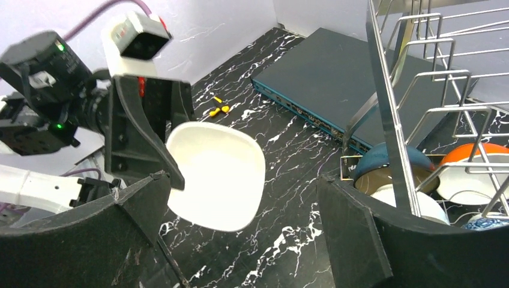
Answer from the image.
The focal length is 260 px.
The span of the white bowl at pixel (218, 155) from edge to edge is 80 mm.
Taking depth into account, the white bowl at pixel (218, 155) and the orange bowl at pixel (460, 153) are 358 mm apart.
